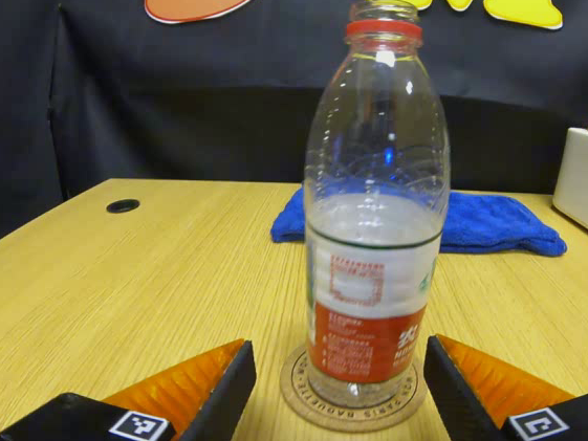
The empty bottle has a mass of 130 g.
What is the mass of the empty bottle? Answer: 130 g
I wonder if the folded blue cloth at (504, 223) is further away from the camera than the point at (552, 114). Answer: No.
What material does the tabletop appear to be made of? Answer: The tabletop appears to be made of light-coloured wood or a wood-effect laminate.
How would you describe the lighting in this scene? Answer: The scene is lit well enough for the objects on the table to be seen clearly.
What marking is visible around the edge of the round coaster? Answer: Dark printed lettering runs around the edge of the coaster.
